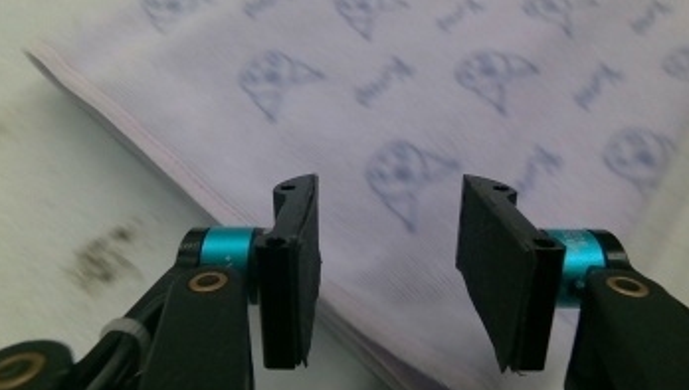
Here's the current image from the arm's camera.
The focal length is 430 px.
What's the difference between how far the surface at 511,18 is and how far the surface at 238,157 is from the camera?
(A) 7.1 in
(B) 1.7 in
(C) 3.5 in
B
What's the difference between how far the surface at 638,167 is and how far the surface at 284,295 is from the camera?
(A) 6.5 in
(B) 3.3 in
B
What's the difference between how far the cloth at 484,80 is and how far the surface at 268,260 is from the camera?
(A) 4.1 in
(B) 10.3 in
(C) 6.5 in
A
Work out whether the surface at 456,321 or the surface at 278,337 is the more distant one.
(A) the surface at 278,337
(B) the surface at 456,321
B
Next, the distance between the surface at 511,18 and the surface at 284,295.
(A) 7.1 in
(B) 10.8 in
A
